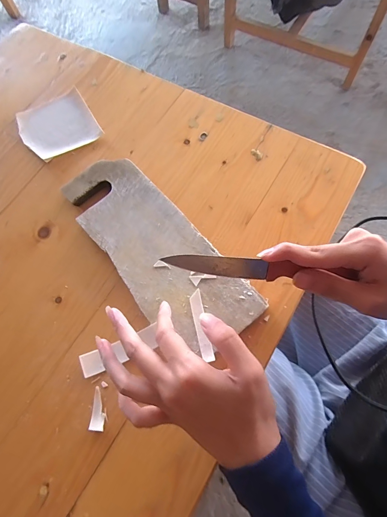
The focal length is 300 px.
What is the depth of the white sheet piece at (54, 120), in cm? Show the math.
Edge pixels: (23, 143), (91, 112)
True size ~ 10.4 cm
Apparent size = sqrt((91 - 23)**2 + (143 - 112)**2) = 75 px
Depth = focal length * true size / apparent size = 300 * 10.4 / 75 = 41.6 cm
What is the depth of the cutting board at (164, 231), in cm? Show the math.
Edge pixels: (85, 170), (239, 332)
True size ~ 24.8 cm
Apparent size = sqrt((239 - 85)**2 + (332 - 170)**2) = 224 px
Depth = focal length * true size / apparent size = 300 * 24.8 / 224 = 33.2 cm
